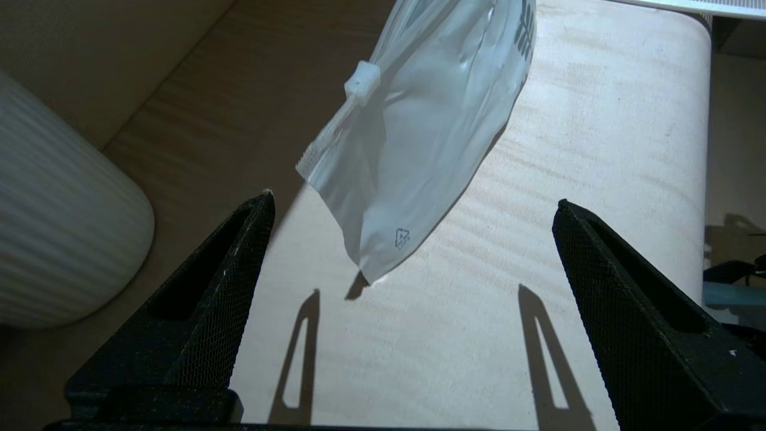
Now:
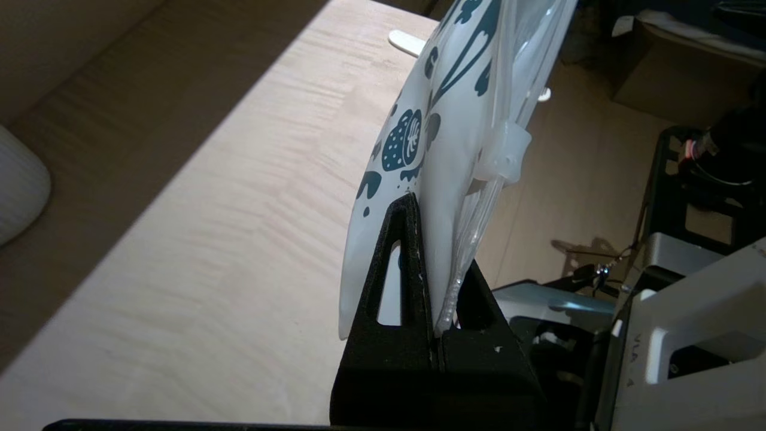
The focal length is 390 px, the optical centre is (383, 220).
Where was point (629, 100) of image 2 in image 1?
[744, 47]
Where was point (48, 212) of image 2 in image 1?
[154, 253]
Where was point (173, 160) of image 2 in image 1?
[296, 167]
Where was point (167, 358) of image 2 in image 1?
out of view
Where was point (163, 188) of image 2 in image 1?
[292, 206]
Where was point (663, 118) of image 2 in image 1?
out of view
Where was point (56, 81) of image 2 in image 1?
[144, 91]
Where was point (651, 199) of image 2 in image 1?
out of view
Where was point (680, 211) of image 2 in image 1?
out of view
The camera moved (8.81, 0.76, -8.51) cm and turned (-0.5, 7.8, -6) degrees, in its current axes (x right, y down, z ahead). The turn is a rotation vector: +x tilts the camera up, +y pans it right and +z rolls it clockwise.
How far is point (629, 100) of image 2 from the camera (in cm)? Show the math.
Match in image 1: (744, 47)
Lens distortion: small
With the camera's turn undone = (744, 47) rotated by (0.5, -7.8, 6) degrees = (671, 94)
Parallax in x = 671 - 629 = 42 px
Pixels from centre = 671 - 383 = 288 px
Depth = (focal length * move right - pixels from centre * move ahead) / parallax = (390 * 8.81 - 288 * (-8.51)) / 42 = (3435.9 - (-2450.88)) / 42 = 5886.78 / 42 = 140.2 cm
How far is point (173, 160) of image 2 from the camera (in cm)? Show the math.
Match in image 1: (296, 167)
Lens distortion: small
With the camera's turn undone = (296, 167) rotated by (0.5, -7.8, 6) degrees = (245, 149)
Parallax in x = 245 - 173 = 72 px
Pixels from centre = 245 - 383 = -138 px
Depth = (focal length * move right - pixels from centre * move ahead) / parallax = (390 * 8.81 - (-138) * (-8.51)) / 72 = (3435.9 - 1174.38) / 72 = 2261.52 / 72 = 31.4 cm
